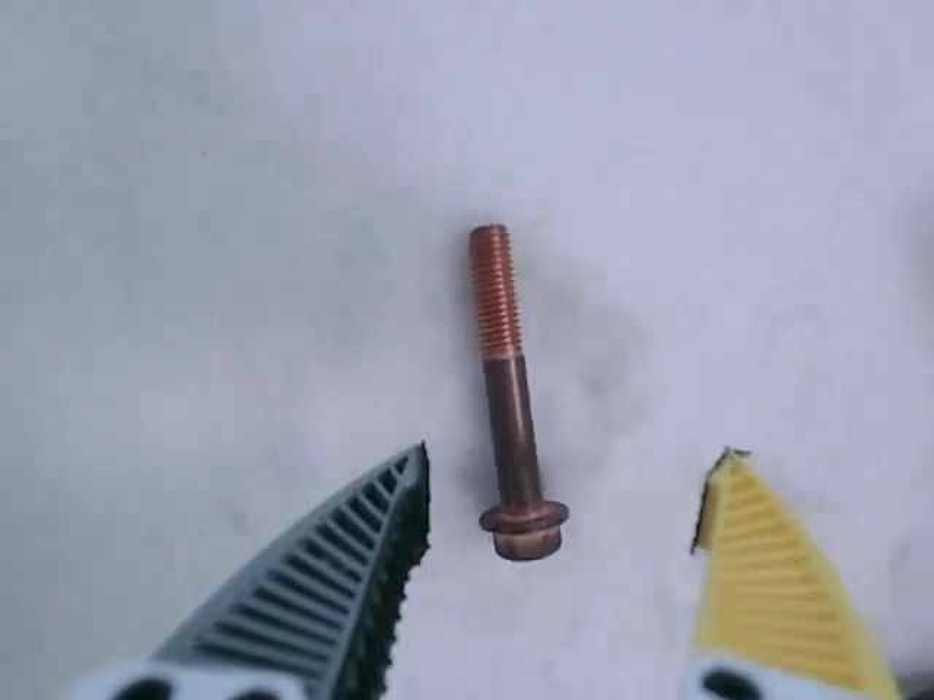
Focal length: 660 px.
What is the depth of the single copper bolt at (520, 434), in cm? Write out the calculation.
Actual size ≈ 6.7 cm
Edge pixels: (514, 268), (525, 560)
Size in the image = √((525 - 514)² + (560 - 268)²) = 292 px
Depth = focal length × actual size / size in the image = 660 × 6.7 / 292 = 15.1 cm
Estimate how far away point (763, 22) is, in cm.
15.6
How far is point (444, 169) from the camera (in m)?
0.153
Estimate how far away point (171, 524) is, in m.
0.154
